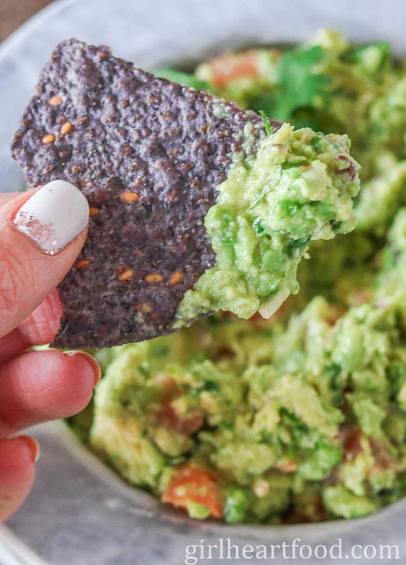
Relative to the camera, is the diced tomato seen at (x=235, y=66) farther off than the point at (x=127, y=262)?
yes

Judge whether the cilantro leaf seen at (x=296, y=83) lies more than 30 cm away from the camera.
no

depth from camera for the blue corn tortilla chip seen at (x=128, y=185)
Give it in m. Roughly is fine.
roughly 0.15 m

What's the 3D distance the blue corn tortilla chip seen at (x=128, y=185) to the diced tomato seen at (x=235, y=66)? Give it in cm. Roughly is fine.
roughly 11 cm

